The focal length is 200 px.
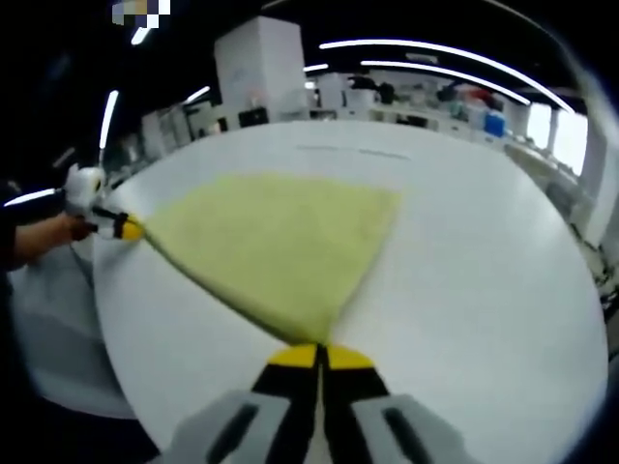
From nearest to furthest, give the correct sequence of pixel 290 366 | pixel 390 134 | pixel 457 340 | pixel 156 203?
pixel 290 366 < pixel 457 340 < pixel 156 203 < pixel 390 134

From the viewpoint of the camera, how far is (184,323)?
5.60 inches

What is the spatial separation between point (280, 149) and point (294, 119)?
2.538 metres

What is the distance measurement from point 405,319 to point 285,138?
71.0 centimetres

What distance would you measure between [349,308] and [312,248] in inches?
2.68

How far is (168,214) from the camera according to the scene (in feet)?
0.948

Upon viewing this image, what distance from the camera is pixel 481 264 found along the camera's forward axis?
0.157 metres

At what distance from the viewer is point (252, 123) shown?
224.9 cm

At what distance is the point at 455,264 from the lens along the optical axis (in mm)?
162

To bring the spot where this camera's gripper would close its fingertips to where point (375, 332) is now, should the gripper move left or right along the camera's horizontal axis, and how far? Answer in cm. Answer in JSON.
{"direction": "right", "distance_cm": 2.9}

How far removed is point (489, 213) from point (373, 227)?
203 millimetres

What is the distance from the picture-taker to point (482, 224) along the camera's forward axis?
0.663ft

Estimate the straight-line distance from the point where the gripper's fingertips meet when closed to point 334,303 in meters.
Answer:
0.023

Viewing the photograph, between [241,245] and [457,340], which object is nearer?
[457,340]

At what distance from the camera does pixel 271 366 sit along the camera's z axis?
80mm

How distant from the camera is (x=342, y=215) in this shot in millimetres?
228

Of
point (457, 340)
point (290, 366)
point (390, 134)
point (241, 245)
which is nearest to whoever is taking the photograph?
point (290, 366)

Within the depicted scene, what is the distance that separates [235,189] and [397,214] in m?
0.261

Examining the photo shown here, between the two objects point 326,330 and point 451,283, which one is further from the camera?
point 451,283

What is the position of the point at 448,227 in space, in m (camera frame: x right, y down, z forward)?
(0.155, -0.028, 0.203)

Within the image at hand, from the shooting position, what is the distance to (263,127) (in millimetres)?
1060

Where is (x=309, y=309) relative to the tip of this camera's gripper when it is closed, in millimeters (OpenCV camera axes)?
(-16, -15, 10)

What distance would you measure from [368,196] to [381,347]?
0.197m

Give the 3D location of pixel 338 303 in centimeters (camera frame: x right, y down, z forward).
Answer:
(1.5, 3.7, 14.1)

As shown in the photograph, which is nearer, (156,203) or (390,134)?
(156,203)

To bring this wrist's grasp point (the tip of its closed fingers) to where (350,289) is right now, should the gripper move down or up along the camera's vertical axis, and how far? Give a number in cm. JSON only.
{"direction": "up", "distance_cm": 2.6}

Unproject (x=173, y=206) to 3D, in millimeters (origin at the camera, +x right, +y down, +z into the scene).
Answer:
(-271, -86, 310)
